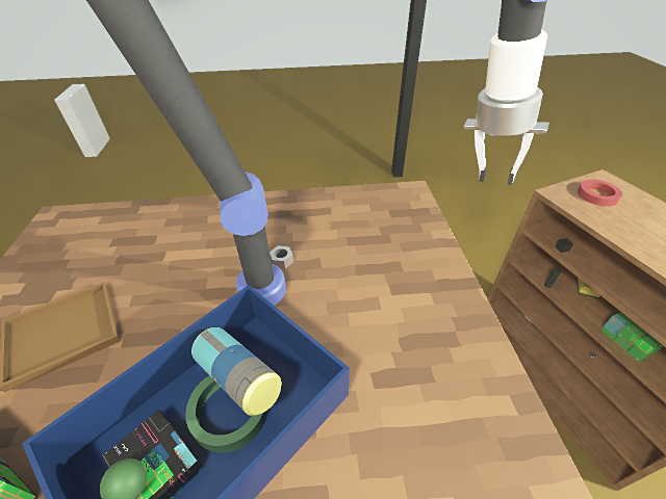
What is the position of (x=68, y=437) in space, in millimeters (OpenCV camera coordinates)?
(-307, 217, 419)

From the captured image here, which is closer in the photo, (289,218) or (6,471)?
(6,471)

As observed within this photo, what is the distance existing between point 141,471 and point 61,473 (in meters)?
0.113

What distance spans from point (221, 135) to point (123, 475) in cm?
37.4

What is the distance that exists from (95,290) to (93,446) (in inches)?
10.79

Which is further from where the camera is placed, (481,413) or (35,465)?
(481,413)

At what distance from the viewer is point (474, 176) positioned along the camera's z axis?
2583 millimetres

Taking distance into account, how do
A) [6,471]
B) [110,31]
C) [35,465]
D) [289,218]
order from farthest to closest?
[289,218] > [6,471] > [35,465] > [110,31]

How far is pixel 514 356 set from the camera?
534 millimetres

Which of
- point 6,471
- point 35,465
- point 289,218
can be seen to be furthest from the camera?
point 289,218

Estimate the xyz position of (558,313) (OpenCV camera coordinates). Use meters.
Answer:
(0.831, 0.236, 1.334)

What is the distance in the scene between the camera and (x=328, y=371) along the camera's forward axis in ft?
1.591

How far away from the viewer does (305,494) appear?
41.1 centimetres

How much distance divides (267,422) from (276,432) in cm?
1.8

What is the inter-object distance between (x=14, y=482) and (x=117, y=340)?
0.200 metres

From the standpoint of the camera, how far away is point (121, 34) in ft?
1.065

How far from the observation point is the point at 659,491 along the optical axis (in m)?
1.187

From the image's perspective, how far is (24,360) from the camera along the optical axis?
535 mm

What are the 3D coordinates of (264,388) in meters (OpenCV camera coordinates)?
(-0.078, 0.158, 0.412)

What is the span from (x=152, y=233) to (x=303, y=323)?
39.6 centimetres

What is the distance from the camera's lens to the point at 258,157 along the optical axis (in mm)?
2816

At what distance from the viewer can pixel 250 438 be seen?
444 mm

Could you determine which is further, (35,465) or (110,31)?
(35,465)
